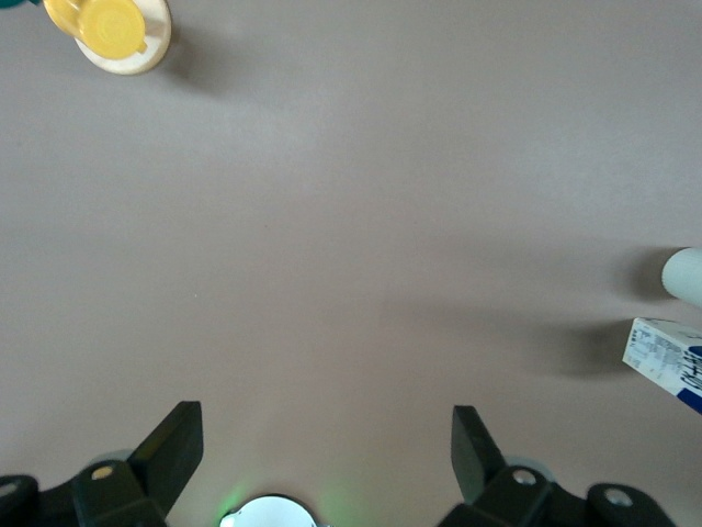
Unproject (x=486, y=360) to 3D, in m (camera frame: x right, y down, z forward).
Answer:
(0.204, 0.143, 0.656)

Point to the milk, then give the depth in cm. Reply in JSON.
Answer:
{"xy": [668, 358], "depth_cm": 56.3}

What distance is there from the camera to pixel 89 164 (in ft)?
2.020

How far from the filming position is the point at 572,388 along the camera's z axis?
0.661m

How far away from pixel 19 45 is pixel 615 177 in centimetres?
84.8

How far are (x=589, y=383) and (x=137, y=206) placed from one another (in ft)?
2.429

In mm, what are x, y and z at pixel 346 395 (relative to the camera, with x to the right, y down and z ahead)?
(-13, 204, 679)

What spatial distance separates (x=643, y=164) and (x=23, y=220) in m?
0.906

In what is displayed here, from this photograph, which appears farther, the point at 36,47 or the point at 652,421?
the point at 652,421

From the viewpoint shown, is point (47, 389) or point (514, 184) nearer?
point (514, 184)

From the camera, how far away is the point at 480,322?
25.33 inches

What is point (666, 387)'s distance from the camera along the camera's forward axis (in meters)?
0.563

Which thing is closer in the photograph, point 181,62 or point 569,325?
point 181,62

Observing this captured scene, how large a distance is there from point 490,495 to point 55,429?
0.848 m

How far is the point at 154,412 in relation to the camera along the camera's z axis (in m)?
0.701

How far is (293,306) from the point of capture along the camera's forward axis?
2.134ft

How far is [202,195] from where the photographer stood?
24.39 inches

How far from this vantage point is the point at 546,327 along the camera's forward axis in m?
0.641
